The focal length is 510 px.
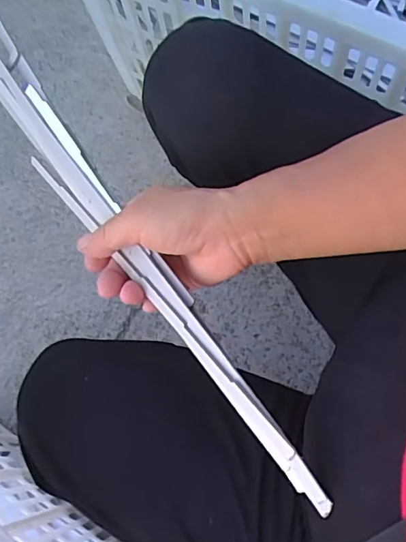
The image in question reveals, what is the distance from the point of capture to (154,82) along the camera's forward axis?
382mm

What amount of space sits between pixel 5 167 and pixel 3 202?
5.6cm

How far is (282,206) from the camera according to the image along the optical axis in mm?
312

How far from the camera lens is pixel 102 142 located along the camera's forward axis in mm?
844

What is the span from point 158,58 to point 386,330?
0.246m

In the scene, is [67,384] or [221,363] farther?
[67,384]

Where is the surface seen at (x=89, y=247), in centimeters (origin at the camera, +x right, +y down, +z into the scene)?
(-7.6, -1.6, 35.0)

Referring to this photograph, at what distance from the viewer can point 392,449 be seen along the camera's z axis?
0.279m

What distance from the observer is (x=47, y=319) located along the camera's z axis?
776 mm

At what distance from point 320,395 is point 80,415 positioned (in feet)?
0.621

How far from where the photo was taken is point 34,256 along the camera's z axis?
79.9cm

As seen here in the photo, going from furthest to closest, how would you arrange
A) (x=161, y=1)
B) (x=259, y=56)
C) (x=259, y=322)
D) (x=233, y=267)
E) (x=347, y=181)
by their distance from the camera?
(x=259, y=322) > (x=161, y=1) > (x=259, y=56) > (x=233, y=267) > (x=347, y=181)

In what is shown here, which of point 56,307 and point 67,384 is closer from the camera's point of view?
point 67,384

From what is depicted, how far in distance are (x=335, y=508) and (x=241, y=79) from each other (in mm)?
295

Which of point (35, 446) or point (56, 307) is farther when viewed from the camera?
point (56, 307)

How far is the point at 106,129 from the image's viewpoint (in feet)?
2.770

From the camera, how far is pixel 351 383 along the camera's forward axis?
30.9 centimetres

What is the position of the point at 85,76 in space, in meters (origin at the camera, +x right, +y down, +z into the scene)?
(-0.196, -0.326, 0.871)

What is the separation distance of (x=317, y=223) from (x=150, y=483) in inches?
8.78

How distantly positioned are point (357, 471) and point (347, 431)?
0.075 feet

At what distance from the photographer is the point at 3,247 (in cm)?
80.5

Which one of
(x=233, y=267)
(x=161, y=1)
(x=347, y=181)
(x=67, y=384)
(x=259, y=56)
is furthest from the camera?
(x=161, y=1)

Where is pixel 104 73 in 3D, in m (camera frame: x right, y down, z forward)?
(-0.163, -0.329, 0.864)
